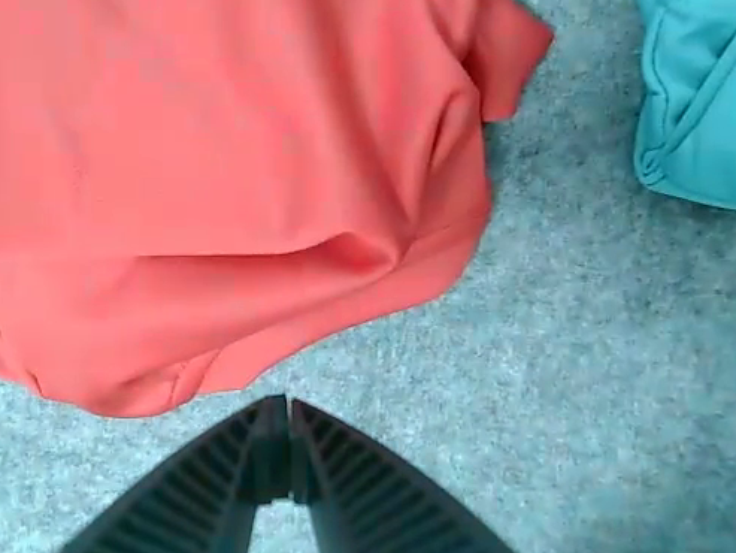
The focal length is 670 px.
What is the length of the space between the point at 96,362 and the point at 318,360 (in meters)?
0.08

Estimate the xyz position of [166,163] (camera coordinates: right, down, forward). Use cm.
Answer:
(-5.7, -3.2, 18.8)

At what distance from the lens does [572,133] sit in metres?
0.24

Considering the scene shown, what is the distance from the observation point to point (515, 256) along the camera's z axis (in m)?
0.24

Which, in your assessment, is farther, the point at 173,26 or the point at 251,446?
the point at 173,26

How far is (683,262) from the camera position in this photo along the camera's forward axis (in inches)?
9.34

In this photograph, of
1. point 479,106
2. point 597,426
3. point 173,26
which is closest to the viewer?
point 173,26

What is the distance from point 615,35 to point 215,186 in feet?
0.47

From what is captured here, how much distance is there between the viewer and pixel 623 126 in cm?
23.5

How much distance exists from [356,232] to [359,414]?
3.73 inches

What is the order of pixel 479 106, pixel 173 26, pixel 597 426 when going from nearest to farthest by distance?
pixel 173 26, pixel 479 106, pixel 597 426

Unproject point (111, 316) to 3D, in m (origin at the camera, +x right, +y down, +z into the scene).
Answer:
(-0.078, 0.012, 0.199)

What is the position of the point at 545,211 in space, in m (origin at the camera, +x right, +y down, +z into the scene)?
(0.062, -0.022, 0.240)

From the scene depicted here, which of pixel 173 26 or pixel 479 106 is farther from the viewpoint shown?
pixel 479 106

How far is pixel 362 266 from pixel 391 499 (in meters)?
0.10

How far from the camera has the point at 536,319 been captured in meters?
0.24

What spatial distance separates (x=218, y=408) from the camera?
258 mm

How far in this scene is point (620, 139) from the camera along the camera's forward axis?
0.773 feet

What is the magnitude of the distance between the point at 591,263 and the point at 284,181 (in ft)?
0.38

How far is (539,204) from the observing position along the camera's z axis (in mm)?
240

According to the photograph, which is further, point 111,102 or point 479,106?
point 479,106

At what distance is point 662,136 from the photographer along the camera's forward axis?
22.5 centimetres

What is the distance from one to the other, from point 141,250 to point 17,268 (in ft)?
0.13
